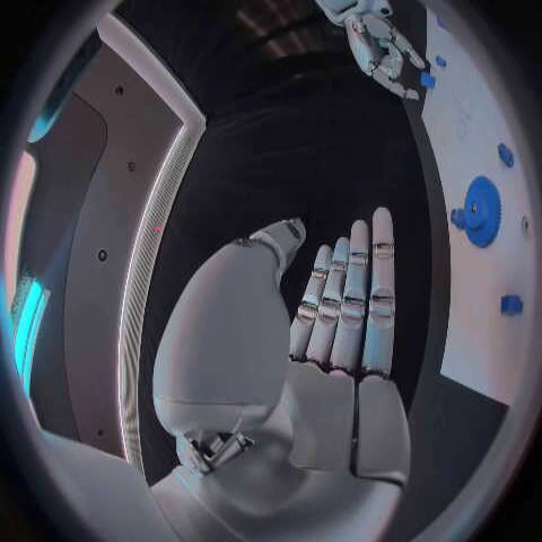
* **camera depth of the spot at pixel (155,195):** 0.61 m
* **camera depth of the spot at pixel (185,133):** 0.66 m
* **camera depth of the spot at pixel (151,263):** 0.63 m
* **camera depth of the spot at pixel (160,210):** 0.64 m
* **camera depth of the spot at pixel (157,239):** 0.64 m
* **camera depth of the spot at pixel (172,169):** 0.65 m
